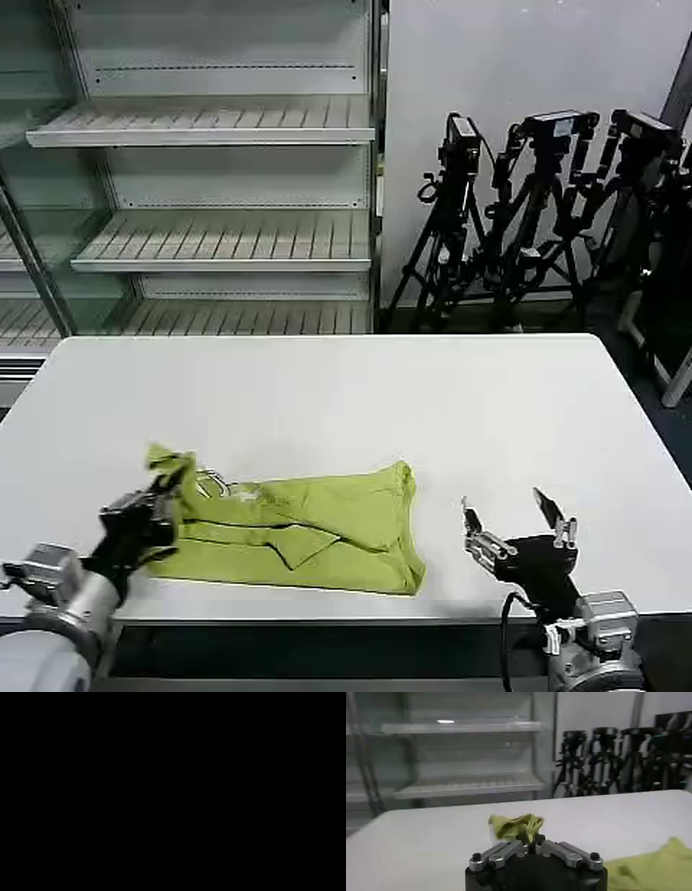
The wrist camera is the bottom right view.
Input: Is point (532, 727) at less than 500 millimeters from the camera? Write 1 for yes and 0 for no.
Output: 0
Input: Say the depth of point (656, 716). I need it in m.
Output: 1.756 meters
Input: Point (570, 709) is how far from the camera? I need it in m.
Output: 1.600 meters
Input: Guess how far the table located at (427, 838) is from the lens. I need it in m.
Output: 0.444 meters
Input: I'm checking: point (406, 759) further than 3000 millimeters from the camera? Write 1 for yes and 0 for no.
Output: 0
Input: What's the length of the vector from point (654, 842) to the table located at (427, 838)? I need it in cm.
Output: 54.0 centimeters
